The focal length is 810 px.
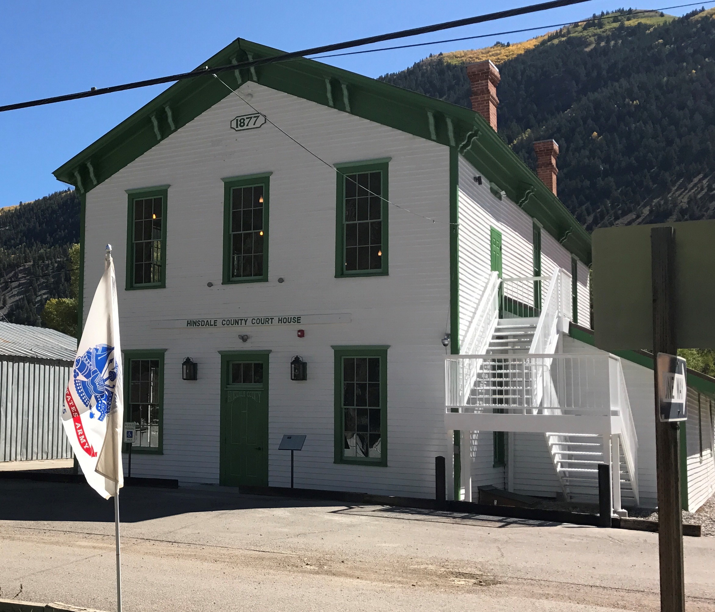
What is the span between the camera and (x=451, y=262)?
15.4m

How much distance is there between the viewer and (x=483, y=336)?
16672 millimetres

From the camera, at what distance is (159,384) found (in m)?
18.0

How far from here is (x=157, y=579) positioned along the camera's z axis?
8312 millimetres

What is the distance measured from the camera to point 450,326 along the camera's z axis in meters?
15.3

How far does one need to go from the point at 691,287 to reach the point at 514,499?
39.0 feet

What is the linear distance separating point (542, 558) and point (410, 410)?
594 centimetres

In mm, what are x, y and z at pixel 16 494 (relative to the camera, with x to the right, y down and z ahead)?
(-6444, 3559, 15336)

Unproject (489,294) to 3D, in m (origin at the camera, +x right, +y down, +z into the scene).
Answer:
(2.80, -0.24, 17.16)

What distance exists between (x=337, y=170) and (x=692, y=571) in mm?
10307

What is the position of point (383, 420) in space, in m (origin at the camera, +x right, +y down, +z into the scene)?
(0.50, 2.21, 15.73)

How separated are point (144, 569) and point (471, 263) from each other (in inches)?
381

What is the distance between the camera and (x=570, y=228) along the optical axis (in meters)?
25.5

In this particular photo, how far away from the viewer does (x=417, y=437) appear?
15406 mm

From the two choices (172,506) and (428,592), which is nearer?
(428,592)

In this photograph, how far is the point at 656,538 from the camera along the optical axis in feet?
37.6

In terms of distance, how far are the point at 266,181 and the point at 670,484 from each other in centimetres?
1409

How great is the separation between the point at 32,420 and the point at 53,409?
904 millimetres

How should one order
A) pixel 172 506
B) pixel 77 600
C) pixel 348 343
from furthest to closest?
pixel 348 343 > pixel 172 506 > pixel 77 600

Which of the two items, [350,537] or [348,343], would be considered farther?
[348,343]

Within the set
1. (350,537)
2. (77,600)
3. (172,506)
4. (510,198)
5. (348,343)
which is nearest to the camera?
(77,600)

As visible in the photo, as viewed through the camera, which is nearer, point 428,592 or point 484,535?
point 428,592

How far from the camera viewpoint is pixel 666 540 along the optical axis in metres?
4.23
